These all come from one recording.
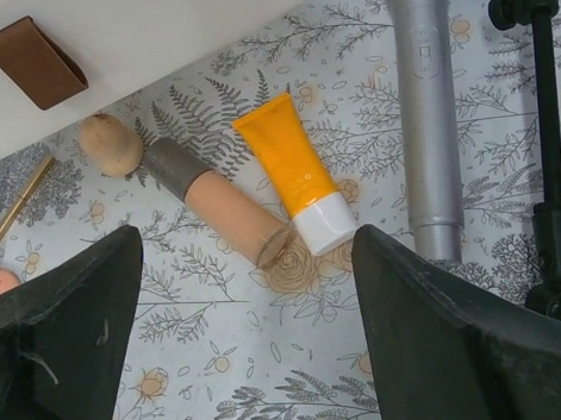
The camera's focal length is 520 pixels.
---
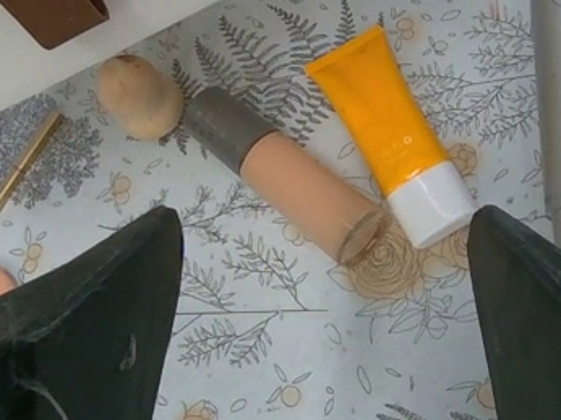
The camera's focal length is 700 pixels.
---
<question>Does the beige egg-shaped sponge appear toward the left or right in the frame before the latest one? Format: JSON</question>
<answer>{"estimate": "left"}</answer>
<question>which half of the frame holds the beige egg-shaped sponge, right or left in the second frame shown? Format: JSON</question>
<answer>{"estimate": "left"}</answer>
